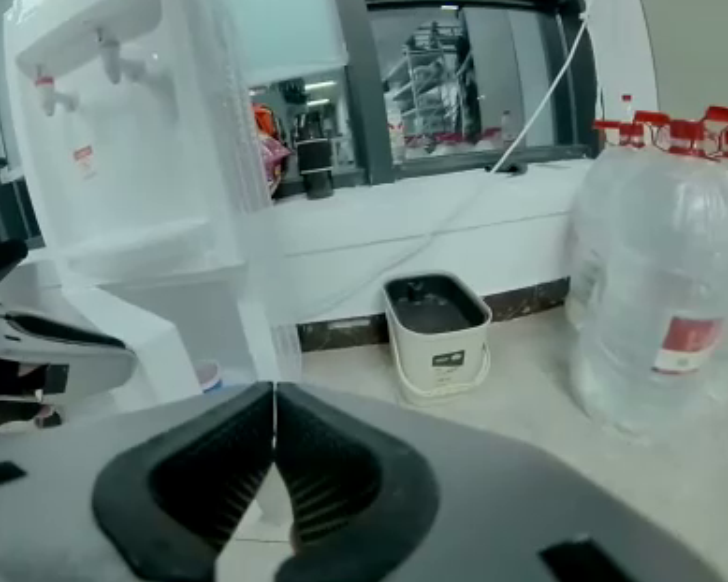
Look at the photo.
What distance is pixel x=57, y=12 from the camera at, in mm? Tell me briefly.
Looks like 99 mm.
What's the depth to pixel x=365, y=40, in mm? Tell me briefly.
649 mm from the camera.
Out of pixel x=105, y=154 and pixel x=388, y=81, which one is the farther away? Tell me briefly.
Pixel x=388, y=81, I'd say.
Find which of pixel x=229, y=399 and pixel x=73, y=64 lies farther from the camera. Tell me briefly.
Pixel x=73, y=64, I'd say.
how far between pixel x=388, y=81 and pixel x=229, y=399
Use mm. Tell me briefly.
Best guess: 1096 mm.
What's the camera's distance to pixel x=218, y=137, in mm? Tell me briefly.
About 240 mm from the camera.
